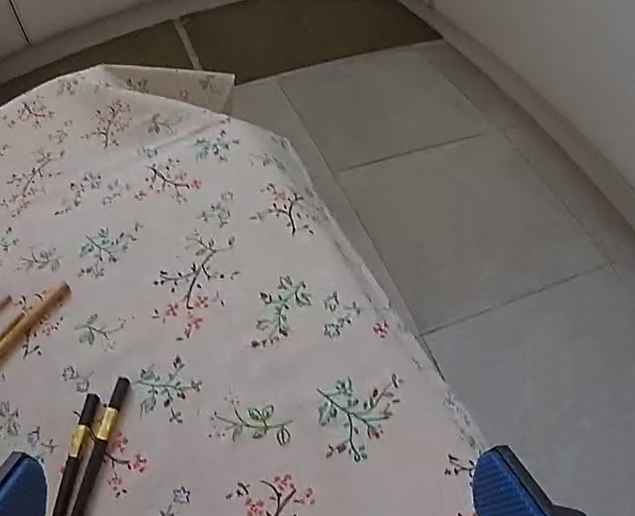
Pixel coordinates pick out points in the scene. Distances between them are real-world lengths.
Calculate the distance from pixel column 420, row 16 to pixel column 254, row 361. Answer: I get 1031 millimetres.
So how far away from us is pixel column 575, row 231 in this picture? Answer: About 693 millimetres.
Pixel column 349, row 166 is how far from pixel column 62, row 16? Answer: Just about 805 millimetres.
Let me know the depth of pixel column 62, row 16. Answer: Depth: 1051 millimetres.
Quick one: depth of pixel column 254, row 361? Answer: It's about 305 millimetres away.
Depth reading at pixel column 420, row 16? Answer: The camera is 1094 millimetres from pixel column 420, row 16.
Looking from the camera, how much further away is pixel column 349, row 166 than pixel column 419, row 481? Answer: Looks like 547 millimetres.
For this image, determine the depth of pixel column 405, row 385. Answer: It's 287 millimetres away.
